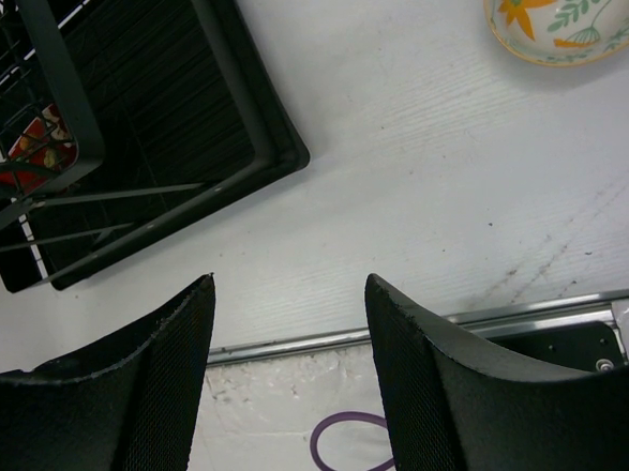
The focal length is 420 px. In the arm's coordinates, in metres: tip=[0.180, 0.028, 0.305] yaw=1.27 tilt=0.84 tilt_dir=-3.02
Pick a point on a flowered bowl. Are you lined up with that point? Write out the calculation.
Flowered bowl: pixel (552, 6)
Going straight down, the gripper lands at: (419, 204)
Gap right in the image: about 0.103 m
Gap up in the image: about 0.169 m
Image right, in the arm's axes = (cos(yaw), sin(yaw)) = (cos(1.27), sin(1.27)) = (0.296, 0.955)
Image up, in the arm's axes = (-sin(yaw), cos(yaw)) = (-0.955, 0.296)
Move = gap right * image right + gap up * image up = 0.103 * (0.296, 0.955) + 0.169 * (-0.955, 0.296) = (-0.131, 0.148) m
New position = tip + move = (0.180, 0.028) + (-0.131, 0.148) = (0.049, 0.176) m
Distance to move = sqrt((-0.131)^2 + 0.148^2) = 0.198 m
Lined up (within 0.02 m)? 0.198 >= 0.02, so no
